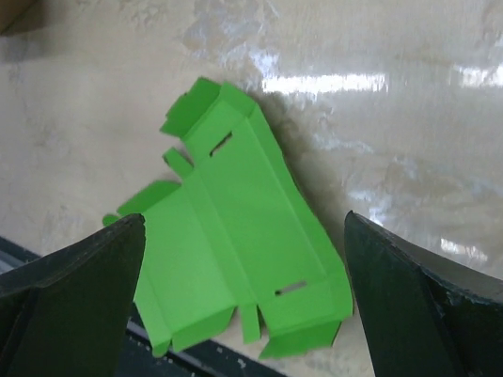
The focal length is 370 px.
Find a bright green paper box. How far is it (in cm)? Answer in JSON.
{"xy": [237, 241], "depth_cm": 30.4}
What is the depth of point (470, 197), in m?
0.203
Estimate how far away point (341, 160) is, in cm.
24.6
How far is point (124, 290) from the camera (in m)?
0.124
